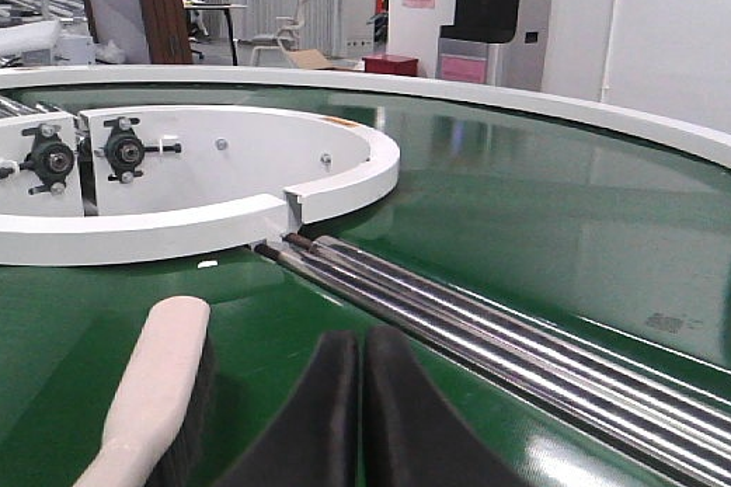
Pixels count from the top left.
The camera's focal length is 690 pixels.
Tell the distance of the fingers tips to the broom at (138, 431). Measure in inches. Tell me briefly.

Distance from the fingertips to the broom at (138, 431): 8.8 in.

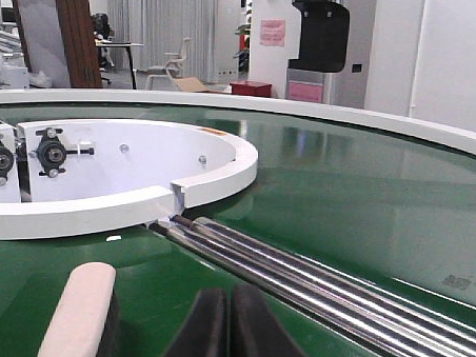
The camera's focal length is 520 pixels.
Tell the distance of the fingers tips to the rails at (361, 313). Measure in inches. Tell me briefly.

Distance from the fingertips to the rails at (361, 313): 15.6 in.

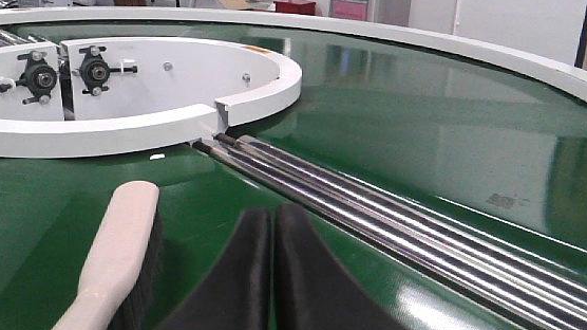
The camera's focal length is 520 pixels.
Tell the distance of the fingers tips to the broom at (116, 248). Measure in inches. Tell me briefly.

Distance from the fingertips to the broom at (116, 248): 10.1 in.

